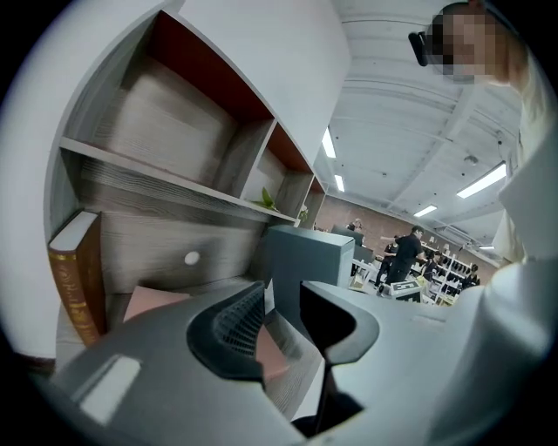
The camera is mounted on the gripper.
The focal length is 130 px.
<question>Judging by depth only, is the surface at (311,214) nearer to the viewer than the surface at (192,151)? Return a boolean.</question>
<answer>False</answer>
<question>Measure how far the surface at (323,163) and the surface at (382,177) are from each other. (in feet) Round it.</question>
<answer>5ft</answer>
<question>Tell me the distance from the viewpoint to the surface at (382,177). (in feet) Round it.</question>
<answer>9ft</answer>
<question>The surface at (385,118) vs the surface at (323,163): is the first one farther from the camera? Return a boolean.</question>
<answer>False</answer>
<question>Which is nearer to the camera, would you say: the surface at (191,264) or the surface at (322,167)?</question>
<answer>The surface at (191,264)</answer>
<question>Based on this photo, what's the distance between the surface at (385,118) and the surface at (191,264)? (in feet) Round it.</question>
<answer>9ft</answer>
